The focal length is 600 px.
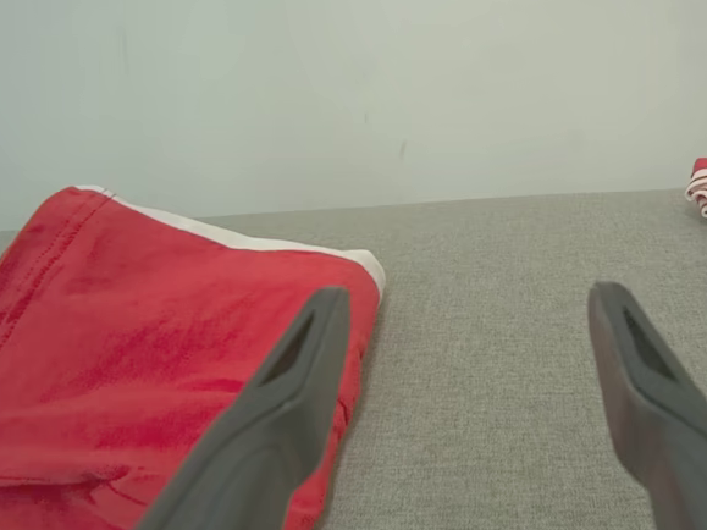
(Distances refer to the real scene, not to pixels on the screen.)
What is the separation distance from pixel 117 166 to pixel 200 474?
2.377 ft

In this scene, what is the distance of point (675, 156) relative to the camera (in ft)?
1.869

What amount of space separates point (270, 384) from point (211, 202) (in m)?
0.662

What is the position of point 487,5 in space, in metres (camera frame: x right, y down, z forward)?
(0.127, -0.247, 0.563)

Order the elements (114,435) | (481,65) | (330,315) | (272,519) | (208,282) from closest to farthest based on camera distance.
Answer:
(272,519) → (330,315) → (114,435) → (208,282) → (481,65)

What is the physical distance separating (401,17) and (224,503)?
0.587 m

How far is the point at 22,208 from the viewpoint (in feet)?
2.638

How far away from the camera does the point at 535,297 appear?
0.314 m

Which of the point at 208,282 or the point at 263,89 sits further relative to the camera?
the point at 263,89

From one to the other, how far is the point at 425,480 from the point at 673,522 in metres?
0.169

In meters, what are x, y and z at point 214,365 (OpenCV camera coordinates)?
(-0.057, 0.043, 0.271)

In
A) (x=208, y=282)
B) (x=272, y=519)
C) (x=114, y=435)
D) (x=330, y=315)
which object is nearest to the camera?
(x=272, y=519)

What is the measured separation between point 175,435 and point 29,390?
0.068m

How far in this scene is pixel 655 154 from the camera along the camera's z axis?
0.575m

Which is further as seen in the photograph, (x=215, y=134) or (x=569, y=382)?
(x=215, y=134)

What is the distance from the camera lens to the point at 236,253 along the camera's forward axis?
0.320 metres

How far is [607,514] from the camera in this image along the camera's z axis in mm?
196

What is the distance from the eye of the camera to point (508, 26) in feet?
1.854

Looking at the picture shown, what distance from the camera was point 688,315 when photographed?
275 millimetres

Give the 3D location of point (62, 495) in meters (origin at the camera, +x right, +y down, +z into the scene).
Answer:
(-0.097, 0.079, 0.225)

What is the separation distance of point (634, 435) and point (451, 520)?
0.146 m

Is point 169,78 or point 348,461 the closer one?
point 348,461

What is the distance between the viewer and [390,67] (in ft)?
2.019
